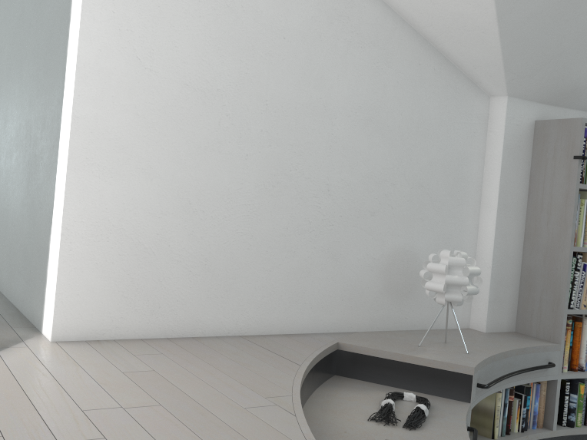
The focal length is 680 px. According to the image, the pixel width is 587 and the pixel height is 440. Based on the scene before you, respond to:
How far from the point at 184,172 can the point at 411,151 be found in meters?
1.45

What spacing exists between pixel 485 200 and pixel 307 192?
133cm

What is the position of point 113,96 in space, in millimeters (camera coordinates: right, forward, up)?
(-815, 3042, 560)

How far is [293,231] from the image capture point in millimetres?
3624

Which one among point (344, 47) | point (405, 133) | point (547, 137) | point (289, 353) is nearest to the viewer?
point (289, 353)

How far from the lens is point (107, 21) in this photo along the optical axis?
3.00m

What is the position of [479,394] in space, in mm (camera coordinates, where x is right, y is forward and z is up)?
(937, 3491, -877)

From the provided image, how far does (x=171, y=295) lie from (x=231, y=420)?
117cm

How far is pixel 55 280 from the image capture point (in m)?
2.98

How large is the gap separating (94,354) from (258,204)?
1.12 metres

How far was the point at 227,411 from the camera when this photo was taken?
230 centimetres

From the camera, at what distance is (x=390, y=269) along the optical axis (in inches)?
158

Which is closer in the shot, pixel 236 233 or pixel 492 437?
pixel 236 233

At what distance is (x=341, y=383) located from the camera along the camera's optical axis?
135 inches

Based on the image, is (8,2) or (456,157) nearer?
(456,157)

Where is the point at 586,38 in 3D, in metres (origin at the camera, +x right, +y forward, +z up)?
(1.65, 3.86, 1.03)

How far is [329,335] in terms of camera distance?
3716 millimetres

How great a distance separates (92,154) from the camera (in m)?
3.02

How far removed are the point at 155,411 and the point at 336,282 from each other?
174 centimetres

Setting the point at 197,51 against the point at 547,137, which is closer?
the point at 197,51

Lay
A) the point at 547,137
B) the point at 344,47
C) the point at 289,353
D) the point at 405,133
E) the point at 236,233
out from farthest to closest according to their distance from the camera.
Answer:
the point at 547,137, the point at 405,133, the point at 344,47, the point at 236,233, the point at 289,353

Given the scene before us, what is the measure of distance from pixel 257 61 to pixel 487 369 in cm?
198

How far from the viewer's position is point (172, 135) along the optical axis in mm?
3211
